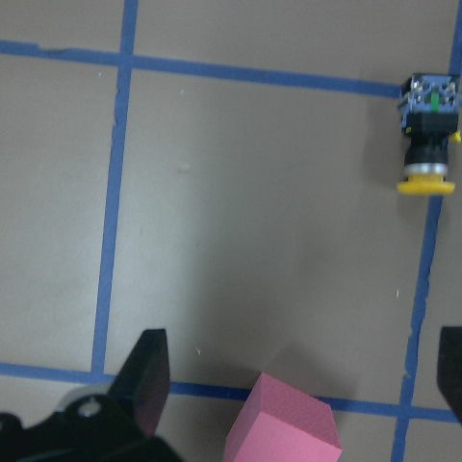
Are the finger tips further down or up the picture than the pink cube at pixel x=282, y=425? up
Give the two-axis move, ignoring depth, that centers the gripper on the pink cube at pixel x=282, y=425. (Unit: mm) left by 6 mm and down by 107 mm
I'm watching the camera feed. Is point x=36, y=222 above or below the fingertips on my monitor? above
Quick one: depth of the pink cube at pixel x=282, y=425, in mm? 280 mm
